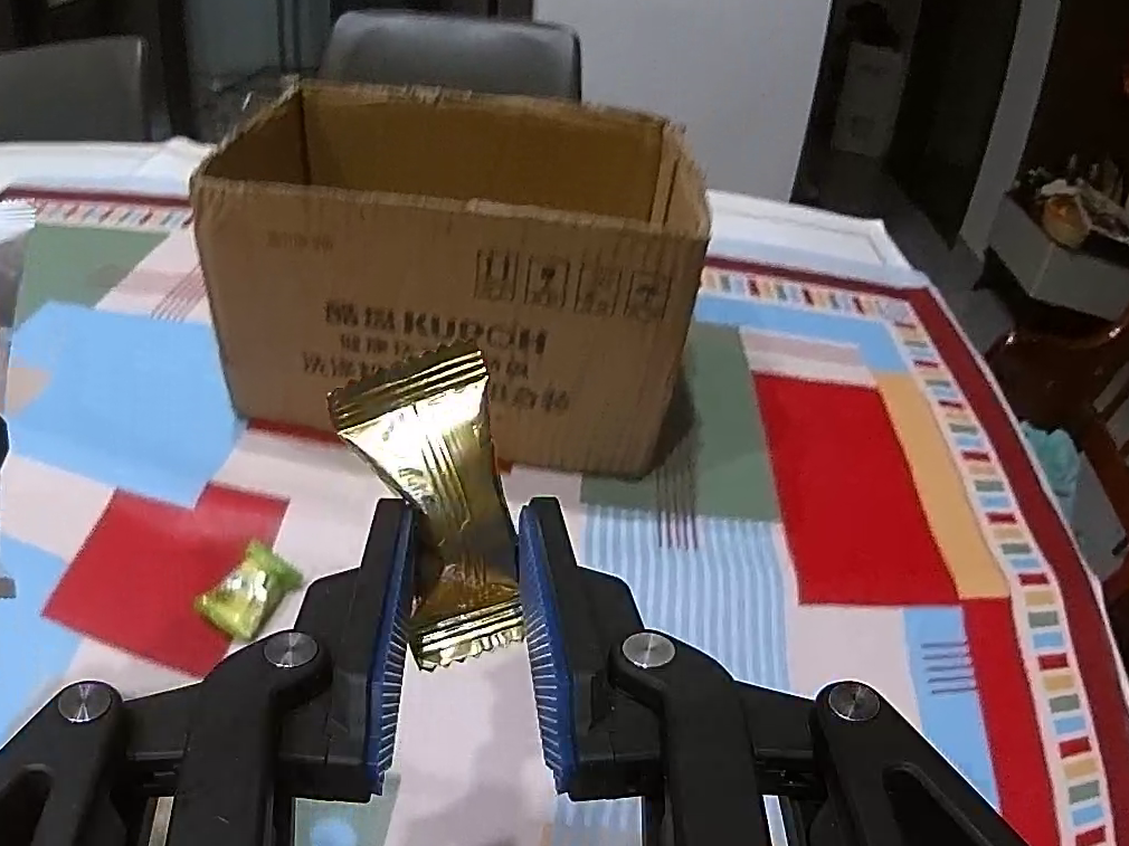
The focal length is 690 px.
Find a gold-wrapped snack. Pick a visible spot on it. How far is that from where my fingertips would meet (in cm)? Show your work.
Where the fingertips would meet: at (471, 522), depth ≈ 12.9 cm
Gold-wrapped snack: at (451, 490), depth ≈ 11.2 cm
Ahead = object depth - fingertip depth = 11.2 - 12.9 = -1.7 cm
Right of the fingertips ≈ -0.3 cm
Down from the fingertips ≈ -1.1 cm
Straight-line distance = √(ahead² + right² + down²) = √((-1.7)² + (-0.3)² + (-1.1)²) = 2.0 cm
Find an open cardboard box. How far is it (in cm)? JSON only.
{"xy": [456, 290], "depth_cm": 29.7}
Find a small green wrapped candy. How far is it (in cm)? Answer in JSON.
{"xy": [249, 590], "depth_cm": 27.6}
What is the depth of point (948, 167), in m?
2.38
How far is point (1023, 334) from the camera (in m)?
0.56
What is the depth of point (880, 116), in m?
2.93
